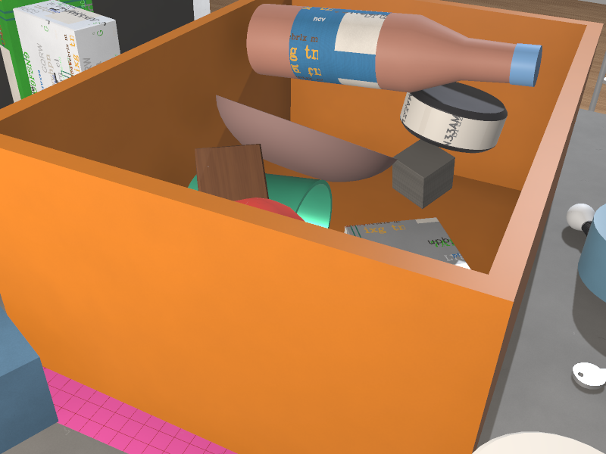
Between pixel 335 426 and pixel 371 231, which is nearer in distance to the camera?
pixel 335 426

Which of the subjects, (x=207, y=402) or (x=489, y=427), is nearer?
(x=207, y=402)

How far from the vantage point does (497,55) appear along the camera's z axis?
0.468 meters

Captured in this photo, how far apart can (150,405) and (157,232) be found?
0.460 feet

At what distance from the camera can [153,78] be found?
1.548 feet

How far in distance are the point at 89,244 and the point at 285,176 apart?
0.604ft

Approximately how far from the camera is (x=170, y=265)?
31.8cm

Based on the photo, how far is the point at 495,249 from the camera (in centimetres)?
55.2

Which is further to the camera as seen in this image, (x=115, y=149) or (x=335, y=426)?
(x=115, y=149)

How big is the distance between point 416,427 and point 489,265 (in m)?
0.262

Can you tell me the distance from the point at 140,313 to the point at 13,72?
1.258 feet

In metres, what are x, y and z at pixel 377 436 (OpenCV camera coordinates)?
(0.037, 0.103, 0.314)

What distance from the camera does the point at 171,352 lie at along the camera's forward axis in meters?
0.357

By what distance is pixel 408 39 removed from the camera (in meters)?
0.480

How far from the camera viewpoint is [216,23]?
20.79 inches

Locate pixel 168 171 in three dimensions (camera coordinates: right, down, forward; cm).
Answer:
(-11.0, -4.6, 52.2)

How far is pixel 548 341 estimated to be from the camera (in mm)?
464

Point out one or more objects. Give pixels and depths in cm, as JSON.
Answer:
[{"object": "bowl", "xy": [301, 145], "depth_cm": 43.9}, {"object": "bottle", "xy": [379, 50], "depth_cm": 48.9}]
